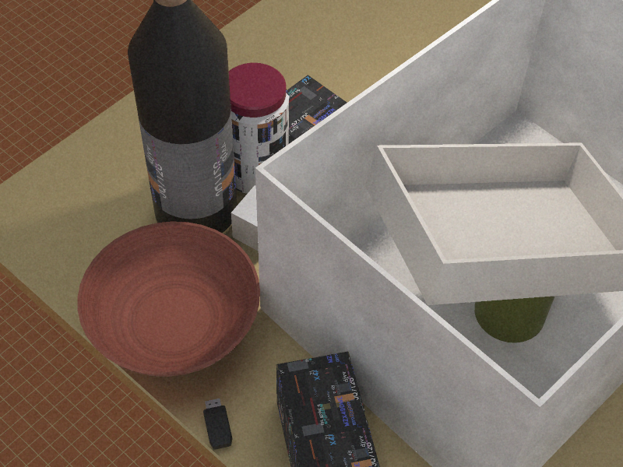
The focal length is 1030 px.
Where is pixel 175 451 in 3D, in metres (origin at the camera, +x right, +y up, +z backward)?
(-0.235, -0.377, -1.782)

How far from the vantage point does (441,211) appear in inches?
37.20

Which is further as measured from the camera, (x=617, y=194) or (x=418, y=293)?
(x=418, y=293)

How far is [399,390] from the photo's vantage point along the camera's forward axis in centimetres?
89.3

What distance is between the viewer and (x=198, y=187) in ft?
3.304

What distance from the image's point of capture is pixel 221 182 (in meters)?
1.021

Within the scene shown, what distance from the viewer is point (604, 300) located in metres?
1.042

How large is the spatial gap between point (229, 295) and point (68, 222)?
20.0 cm

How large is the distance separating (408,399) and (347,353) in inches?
2.70

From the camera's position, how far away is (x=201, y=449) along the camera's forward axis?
95.8cm

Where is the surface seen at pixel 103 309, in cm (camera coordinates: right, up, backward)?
(-20.2, -7.4, -100.3)

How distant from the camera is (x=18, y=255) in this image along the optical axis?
1062 millimetres

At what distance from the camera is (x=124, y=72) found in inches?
91.10

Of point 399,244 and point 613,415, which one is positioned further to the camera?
point 613,415

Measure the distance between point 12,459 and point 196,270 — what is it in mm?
898

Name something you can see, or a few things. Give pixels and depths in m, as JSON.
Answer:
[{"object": "jar", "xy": [257, 118], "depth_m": 1.017}, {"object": "tray", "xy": [501, 219], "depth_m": 0.954}]

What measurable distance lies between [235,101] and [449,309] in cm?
29.6

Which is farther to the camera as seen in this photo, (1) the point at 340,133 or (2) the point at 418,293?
(2) the point at 418,293
